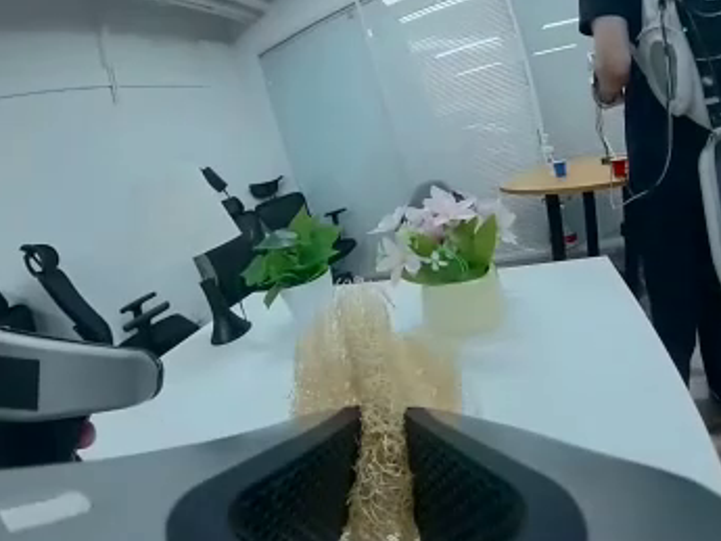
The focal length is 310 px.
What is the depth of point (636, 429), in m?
0.207
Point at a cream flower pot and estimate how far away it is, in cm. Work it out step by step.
Position in the image: (471, 308)
Endpoints: (422, 318), (503, 296)
Span in the image = √((503 − 422)² + (318 − 296)²) = 84 px
Physical span ≈ 12.0 cm
Distance from the camera = focal length × physical span ÷ span in the image = 310 × 12.0 ÷ 84 = 44.3 cm
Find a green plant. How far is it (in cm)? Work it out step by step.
Position in the image: (295, 255)
Endpoints: (251, 285), (335, 226)
Span in the image = √((335 − 251)² + (285 − 226)²) = 103 px
Physical span ≈ 18.6 cm
Distance from the camera = focal length × physical span ÷ span in the image = 310 × 18.6 ÷ 103 = 56.0 cm
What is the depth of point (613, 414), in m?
0.231
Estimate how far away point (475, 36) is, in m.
1.928
